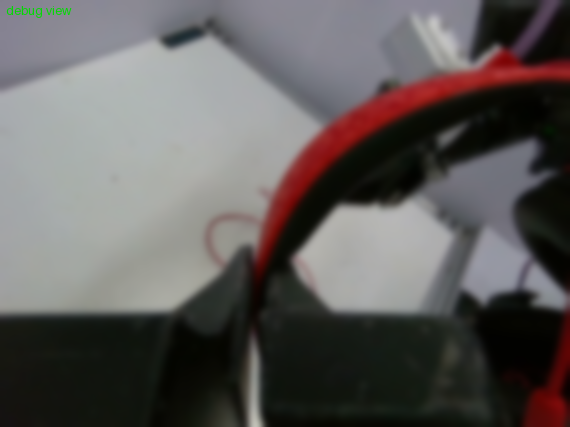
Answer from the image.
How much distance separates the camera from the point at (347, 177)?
10.4 cm.
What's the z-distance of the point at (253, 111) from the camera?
67.1 cm.
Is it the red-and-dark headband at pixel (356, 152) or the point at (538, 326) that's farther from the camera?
The point at (538, 326).
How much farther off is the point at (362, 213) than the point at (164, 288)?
18.1 cm.
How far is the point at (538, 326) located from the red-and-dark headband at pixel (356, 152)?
13.0 cm.
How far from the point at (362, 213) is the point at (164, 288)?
36.4 cm.
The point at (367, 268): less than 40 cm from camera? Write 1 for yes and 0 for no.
0
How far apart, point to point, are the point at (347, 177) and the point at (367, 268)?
49.6 cm.
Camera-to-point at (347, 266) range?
56.3 cm.
